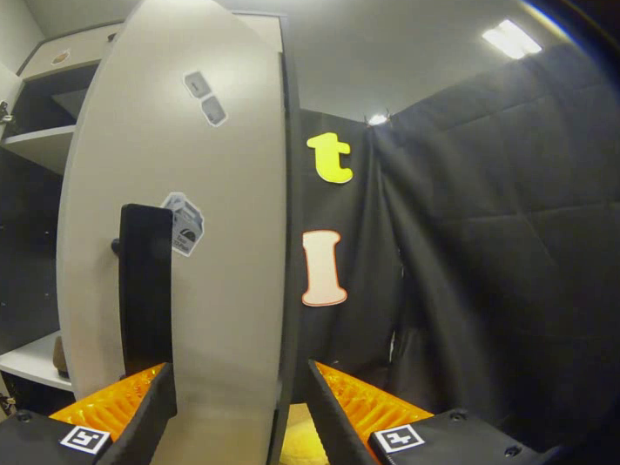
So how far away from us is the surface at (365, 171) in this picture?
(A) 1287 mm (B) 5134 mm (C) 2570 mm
(A) 1287 mm
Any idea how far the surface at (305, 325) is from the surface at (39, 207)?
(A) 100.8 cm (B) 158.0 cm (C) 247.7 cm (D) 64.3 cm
(A) 100.8 cm
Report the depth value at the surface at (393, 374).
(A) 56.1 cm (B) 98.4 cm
(B) 98.4 cm
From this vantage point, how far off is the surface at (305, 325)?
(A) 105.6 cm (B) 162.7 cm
(A) 105.6 cm
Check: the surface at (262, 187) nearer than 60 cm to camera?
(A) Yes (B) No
(A) Yes
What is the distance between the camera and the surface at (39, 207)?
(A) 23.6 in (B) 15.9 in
(B) 15.9 in
